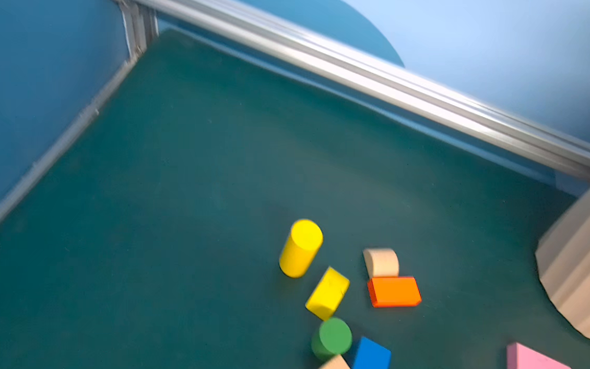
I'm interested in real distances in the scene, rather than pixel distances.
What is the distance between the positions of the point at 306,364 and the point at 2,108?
37.3 cm

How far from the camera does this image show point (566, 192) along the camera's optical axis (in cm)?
52.3

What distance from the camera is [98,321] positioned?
28.9cm

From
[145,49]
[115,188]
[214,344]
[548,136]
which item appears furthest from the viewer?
[145,49]

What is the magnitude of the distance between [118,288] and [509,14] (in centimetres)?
49.5

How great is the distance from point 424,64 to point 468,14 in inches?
2.65

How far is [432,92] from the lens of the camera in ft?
1.48

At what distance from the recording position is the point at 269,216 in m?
0.39

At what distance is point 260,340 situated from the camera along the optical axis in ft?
1.01

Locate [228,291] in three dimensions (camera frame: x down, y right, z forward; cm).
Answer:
(9.8, -6.4, 32.8)

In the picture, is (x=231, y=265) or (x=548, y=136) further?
(x=548, y=136)

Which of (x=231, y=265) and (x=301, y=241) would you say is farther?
(x=231, y=265)

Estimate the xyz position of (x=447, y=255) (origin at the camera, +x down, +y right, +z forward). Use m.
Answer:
(0.081, 0.179, 0.409)

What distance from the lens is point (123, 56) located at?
1.691 ft

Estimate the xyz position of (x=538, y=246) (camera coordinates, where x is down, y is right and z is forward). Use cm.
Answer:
(7.4, 29.8, 43.1)

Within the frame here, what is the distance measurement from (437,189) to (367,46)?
20.1 centimetres

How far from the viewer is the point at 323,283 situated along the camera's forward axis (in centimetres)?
33.8

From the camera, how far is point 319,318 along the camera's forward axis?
332 mm

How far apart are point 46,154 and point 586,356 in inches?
25.00

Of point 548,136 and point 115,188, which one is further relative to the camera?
point 548,136

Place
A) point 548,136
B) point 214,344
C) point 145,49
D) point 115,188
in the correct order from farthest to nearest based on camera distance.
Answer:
point 145,49, point 548,136, point 115,188, point 214,344

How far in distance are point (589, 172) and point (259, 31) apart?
432 millimetres

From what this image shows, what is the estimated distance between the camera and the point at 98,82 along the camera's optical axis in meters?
0.48
